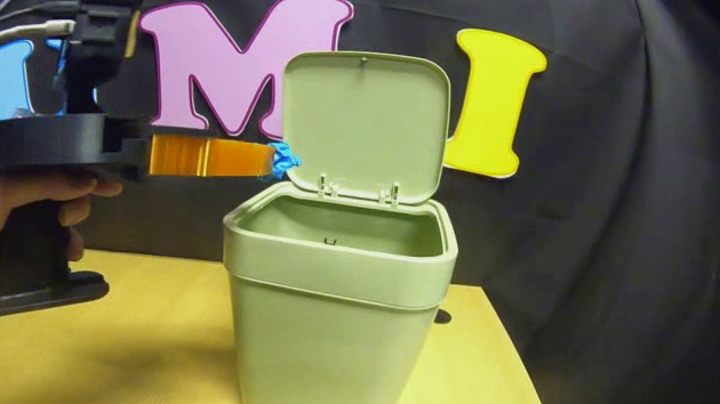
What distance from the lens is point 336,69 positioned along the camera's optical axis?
408mm

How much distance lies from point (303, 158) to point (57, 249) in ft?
1.123

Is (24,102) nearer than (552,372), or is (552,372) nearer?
(24,102)

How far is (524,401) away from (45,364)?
0.744 metres

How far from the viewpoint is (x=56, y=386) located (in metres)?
0.312

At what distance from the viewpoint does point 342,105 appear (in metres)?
0.426

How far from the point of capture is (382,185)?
45.3cm

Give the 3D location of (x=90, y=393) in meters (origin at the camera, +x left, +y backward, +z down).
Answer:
(0.350, -0.324, 0.280)

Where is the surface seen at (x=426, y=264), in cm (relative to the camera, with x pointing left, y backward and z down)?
(-4.9, -25.9, 4.8)

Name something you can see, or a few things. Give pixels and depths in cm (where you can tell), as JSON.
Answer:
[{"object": "bin", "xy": [336, 310], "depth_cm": 27.8}, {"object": "table", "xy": [79, 379], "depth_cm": 34.2}, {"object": "raised lid", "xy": [367, 126], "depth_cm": 43.0}, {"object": "paper", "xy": [284, 160]}]

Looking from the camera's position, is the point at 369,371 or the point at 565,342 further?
the point at 565,342

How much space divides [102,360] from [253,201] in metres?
0.371

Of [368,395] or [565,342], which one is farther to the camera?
[565,342]

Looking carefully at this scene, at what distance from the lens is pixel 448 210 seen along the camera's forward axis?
692 mm

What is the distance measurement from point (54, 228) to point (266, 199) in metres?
0.270

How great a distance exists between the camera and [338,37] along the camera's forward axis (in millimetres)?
545

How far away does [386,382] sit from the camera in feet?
0.965

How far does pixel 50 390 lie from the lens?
300 millimetres
